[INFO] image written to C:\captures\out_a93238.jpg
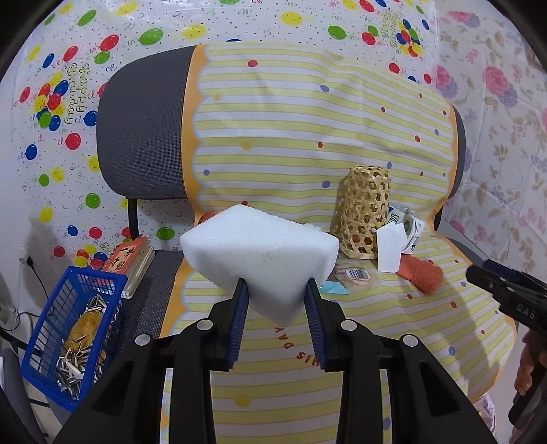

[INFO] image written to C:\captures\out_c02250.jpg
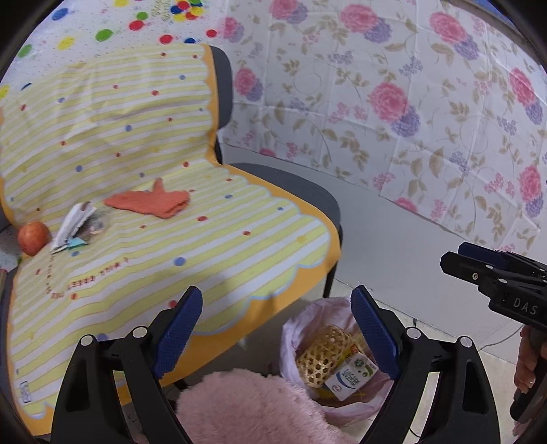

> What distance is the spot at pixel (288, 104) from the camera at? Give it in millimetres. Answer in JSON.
{"result_mm": 578}
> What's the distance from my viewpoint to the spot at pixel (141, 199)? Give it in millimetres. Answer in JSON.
{"result_mm": 330}
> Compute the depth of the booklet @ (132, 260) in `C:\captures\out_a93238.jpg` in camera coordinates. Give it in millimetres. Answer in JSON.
{"result_mm": 243}
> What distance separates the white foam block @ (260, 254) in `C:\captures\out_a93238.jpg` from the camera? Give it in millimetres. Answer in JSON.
{"result_mm": 124}
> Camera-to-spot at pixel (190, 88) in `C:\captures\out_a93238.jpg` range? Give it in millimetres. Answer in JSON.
{"result_mm": 245}
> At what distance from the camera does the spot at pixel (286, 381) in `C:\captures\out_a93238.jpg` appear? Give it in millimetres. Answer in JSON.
{"result_mm": 163}
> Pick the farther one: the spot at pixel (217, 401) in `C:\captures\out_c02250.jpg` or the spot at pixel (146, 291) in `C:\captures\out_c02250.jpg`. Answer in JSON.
{"result": "spot at pixel (146, 291) in `C:\\captures\\out_c02250.jpg`"}
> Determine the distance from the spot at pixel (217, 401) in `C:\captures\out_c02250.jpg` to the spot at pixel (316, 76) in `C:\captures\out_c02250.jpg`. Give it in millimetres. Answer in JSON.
{"result_mm": 711}
